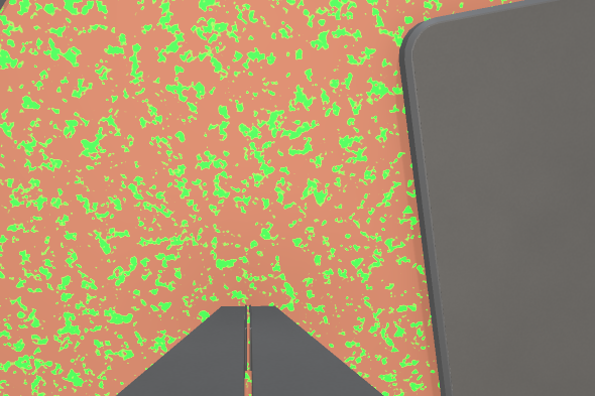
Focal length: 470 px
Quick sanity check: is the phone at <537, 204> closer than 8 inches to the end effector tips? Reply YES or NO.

YES.

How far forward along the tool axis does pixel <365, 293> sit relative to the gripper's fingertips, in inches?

0.3 inches.

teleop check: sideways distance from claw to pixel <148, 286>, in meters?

Left: 0.033 meters.

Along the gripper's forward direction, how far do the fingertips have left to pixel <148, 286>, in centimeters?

0.7 centimeters.

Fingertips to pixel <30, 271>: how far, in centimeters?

7.3 centimeters.

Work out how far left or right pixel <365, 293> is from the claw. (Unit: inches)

Right: 1.6 inches.

